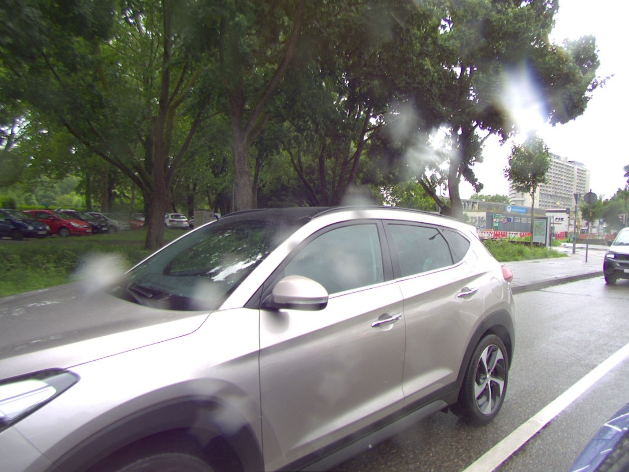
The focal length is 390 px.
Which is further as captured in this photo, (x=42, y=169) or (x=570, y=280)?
(x=42, y=169)

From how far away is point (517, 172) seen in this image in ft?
73.0

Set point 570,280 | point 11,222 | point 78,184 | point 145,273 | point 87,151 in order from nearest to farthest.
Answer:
1. point 145,273
2. point 570,280
3. point 87,151
4. point 11,222
5. point 78,184

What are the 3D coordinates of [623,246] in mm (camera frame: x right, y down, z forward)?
(9521, 304, 12305)

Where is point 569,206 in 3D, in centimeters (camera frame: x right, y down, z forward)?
(1822, -205, 2846)

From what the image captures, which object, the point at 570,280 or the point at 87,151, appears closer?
the point at 570,280

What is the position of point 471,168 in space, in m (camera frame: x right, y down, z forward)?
(7.41, -3.07, 18.56)

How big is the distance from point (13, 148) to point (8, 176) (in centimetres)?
502

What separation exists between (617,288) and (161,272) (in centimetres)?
1261

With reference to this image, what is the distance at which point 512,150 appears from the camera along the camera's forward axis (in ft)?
72.3

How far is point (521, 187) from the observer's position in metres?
22.4

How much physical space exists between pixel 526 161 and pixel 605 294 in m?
13.3

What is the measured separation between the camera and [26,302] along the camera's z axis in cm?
615

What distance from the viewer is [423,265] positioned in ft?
11.0

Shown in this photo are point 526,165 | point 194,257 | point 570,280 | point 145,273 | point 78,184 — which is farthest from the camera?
point 78,184

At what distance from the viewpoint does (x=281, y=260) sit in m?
3.76

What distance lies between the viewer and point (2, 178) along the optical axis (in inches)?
1317

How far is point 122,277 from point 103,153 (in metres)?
15.8

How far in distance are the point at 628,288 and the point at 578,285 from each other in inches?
46.8

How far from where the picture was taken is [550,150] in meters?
22.0

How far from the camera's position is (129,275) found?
2818 mm

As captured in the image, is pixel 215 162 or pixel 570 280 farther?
pixel 215 162

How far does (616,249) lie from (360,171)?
586 inches
